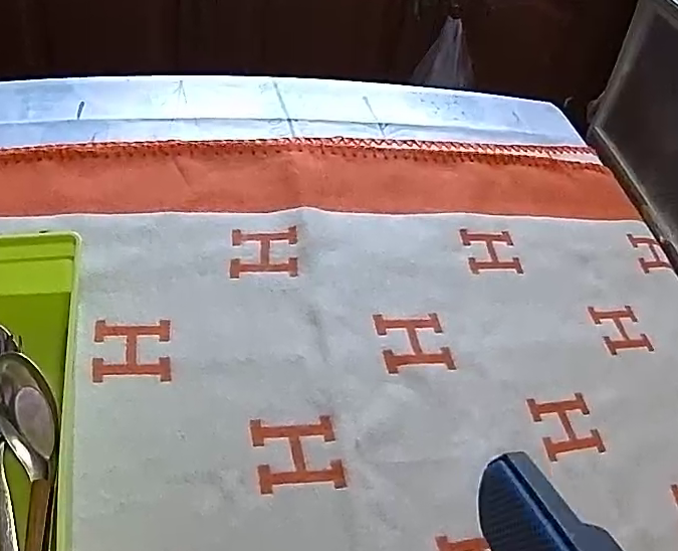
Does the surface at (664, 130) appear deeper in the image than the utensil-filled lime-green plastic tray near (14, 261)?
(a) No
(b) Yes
b
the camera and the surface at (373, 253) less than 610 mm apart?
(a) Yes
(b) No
a
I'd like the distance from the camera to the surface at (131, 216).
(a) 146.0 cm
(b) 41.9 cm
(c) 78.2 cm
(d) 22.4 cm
b
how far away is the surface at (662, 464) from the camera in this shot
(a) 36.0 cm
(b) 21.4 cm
a
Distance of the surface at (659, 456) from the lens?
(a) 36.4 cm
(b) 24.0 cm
a
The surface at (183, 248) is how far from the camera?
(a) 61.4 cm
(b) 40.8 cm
b
